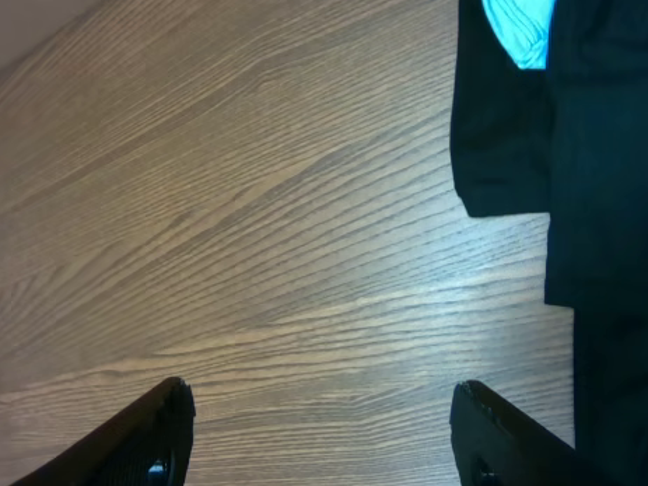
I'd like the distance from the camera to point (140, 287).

roughly 45.4 cm

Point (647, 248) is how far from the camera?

roughly 26.6 cm

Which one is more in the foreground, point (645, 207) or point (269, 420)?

point (645, 207)

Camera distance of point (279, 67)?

roughly 38.8 cm

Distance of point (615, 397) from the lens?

roughly 28.5 cm

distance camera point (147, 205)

roughly 44.9 cm

